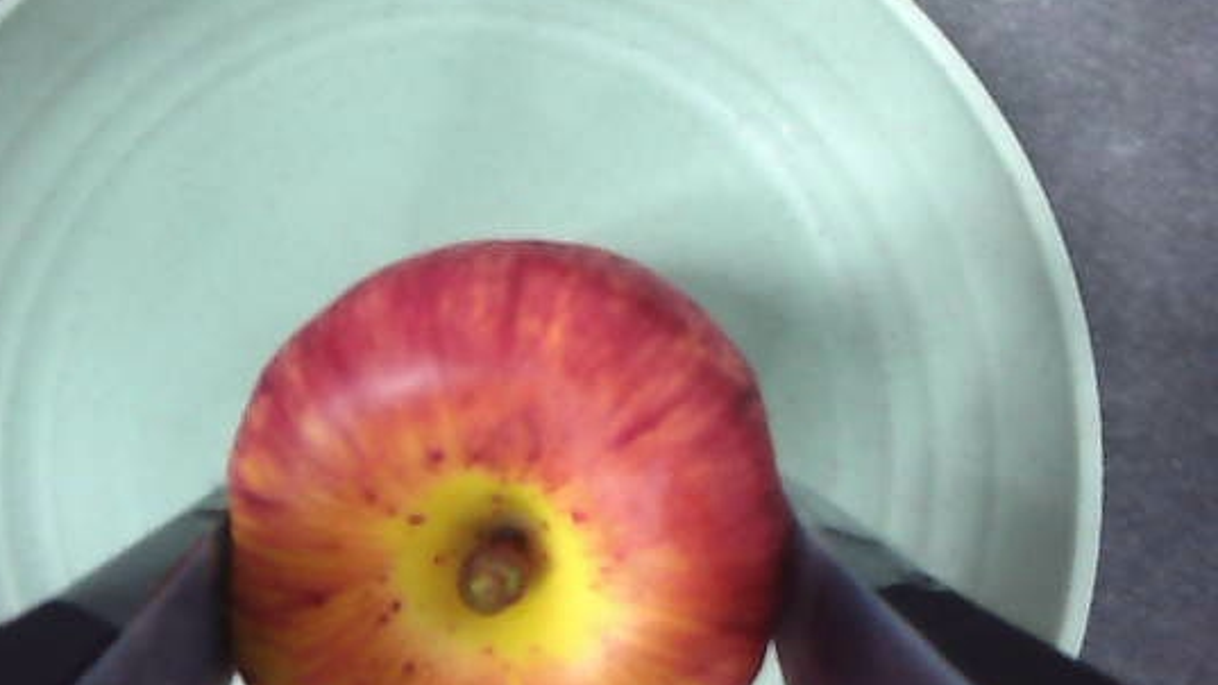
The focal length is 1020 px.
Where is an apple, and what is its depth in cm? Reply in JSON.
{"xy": [509, 516], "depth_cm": 10.6}
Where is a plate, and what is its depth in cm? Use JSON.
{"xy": [359, 46], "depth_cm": 19.2}
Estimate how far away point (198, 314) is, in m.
0.186
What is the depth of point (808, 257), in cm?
17.3
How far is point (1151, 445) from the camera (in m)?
0.163
